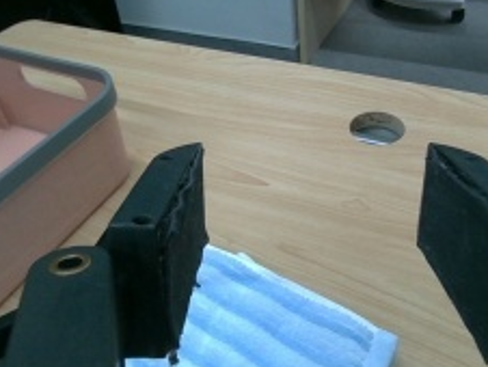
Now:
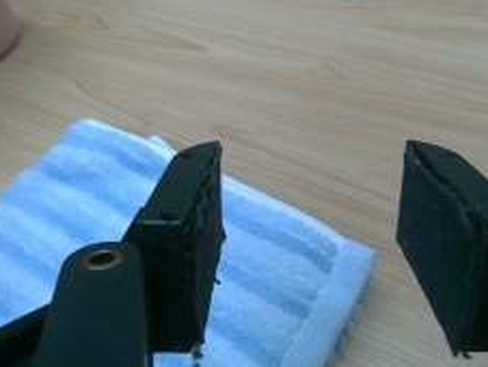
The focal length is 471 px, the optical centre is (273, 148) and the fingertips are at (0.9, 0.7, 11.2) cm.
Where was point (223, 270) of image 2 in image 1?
[298, 348]
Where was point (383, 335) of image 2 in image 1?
out of view
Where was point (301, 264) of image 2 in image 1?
[350, 345]
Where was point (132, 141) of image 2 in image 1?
[229, 257]
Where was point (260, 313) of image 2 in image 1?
out of view
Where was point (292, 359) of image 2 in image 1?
out of view
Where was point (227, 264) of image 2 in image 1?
[300, 344]
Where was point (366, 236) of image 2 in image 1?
[391, 326]
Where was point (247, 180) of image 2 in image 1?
[306, 285]
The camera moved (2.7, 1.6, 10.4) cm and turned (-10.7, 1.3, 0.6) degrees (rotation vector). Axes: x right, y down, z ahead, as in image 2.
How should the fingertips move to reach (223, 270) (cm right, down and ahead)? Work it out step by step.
In image 1: (298, 348)
Lens distortion: small
With the camera's turn undone = (298, 348) rotated by (10.7, -1.3, -0.6) degrees = (288, 250)
Parallax in x = 288 - 223 = 65 px
Pixels from centre = 288 - 273 = 15 px
Depth = (focal length * move right - pixels from centre * move ahead) / parallax = (471 * 2.7 - 15 * 10.4) / 65 = (1271.7 - 156) / 65 = 1115.7 / 65 = 17.2 cm
Right of the camera = (x - centre x) * depth / focal length = (223 - 273) * 17.2 / 471 = -1.8 cm
Down from the camera = (y - centre y) * depth / focal length = (270 - 148) * 17.2 / 471 = 4.5 cm
From the fingertips = (right, down, depth) - fingertips = (-1.8, 4.5, 17.2) - (0.9, 0.7, 11.2) = (-2.7, 3.8, 6.0) cm
Between the fingers? no
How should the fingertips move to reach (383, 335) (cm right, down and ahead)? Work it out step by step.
In image 1: out of view, so can't triangulate
Estimated depth ≈ 16.7 cm
Right of the camera = (x - centre x) * depth / focal length = (383 - 273) * 16.7 / 471 = 3.9 cm
Down from the camera = (y - centre y) * depth / focal length = (335 - 148) * 16.7 / 471 = 6.6 cm
From the fingertips = (right, down, depth) - fingertips = (3.9, 6.6, 16.7) - (0.9, 0.7, 11.2) = (3.0, 5.9, 5.5) cm
Between the fingers? no
